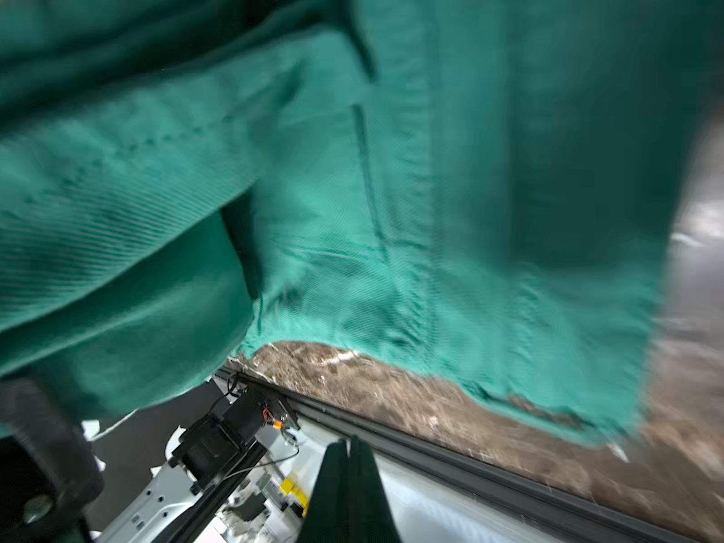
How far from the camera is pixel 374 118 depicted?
0.099 metres

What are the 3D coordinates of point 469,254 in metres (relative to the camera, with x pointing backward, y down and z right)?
(-0.113, -0.006, 0.039)

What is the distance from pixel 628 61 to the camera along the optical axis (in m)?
0.072

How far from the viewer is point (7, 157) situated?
0.056 meters

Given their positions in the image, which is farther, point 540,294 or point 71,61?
point 540,294

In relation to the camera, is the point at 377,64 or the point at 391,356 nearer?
the point at 377,64

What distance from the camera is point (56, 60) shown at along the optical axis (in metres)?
0.065

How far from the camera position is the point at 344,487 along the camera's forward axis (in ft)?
0.236

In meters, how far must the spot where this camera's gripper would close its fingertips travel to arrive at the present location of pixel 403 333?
0.060

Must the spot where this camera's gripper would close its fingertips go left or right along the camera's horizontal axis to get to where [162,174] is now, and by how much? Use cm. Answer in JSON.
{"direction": "left", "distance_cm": 4.8}

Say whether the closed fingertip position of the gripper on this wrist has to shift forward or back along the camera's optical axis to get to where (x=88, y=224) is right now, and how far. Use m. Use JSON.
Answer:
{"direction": "back", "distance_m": 0.022}

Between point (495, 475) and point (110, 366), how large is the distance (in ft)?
0.827

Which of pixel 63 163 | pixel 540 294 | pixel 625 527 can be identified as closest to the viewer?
pixel 63 163

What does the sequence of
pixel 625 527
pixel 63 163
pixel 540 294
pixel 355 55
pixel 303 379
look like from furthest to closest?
pixel 303 379, pixel 625 527, pixel 540 294, pixel 355 55, pixel 63 163

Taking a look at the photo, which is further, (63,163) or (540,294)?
(540,294)

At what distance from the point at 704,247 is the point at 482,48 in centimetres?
8.7

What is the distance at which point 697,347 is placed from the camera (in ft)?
0.371

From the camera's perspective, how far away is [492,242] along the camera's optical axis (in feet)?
0.352

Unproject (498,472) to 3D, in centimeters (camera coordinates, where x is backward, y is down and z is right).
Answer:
(-22.6, 13.7, 9.9)

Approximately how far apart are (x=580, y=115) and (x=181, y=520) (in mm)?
631

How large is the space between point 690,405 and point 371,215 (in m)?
0.141

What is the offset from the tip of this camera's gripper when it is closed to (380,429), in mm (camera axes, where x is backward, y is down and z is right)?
(-216, 99, 24)

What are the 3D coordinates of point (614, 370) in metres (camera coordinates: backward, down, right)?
(-0.106, 0.031, 0.084)

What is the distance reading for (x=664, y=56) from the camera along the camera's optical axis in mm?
69

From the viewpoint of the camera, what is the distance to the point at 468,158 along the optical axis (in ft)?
0.314

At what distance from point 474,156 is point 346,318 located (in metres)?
0.095

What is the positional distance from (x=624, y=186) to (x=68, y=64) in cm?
13.9
